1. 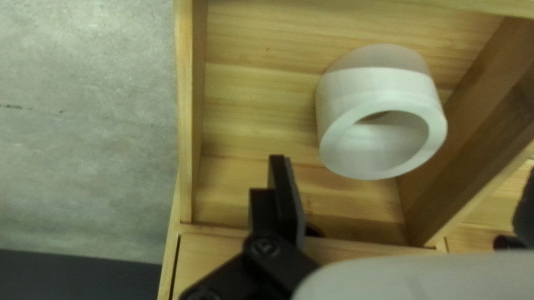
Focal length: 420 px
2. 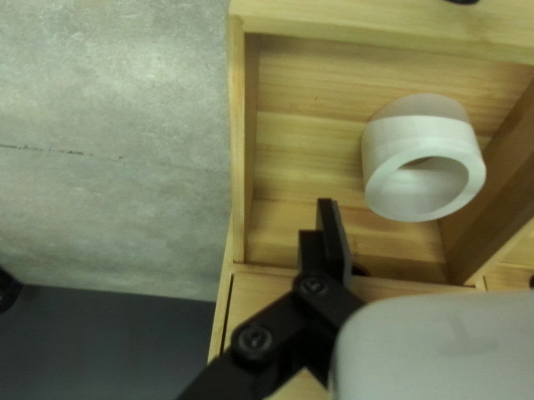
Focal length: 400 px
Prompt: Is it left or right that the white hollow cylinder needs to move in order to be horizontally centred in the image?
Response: left

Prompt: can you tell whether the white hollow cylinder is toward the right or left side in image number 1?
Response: right

